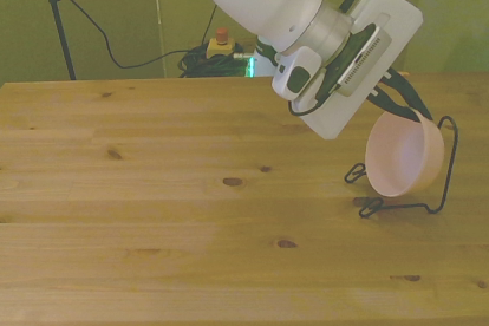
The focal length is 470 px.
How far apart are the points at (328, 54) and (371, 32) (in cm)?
7.0
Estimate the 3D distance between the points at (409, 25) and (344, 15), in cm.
8.5
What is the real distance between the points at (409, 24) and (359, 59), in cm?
7.3
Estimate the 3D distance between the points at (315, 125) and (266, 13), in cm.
15.6
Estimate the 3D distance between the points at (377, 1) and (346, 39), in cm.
5.9
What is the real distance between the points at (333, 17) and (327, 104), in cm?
10.9
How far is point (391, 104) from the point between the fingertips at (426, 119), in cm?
6.1
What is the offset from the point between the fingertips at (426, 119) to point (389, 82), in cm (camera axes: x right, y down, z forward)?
-6.0, -4.8, -2.6
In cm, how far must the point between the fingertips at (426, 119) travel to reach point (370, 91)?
9.7
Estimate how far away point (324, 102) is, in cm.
58.9
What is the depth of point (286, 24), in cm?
54.3
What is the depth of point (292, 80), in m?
0.563
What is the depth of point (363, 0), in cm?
57.7
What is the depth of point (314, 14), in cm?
54.9
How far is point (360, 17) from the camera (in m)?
0.568
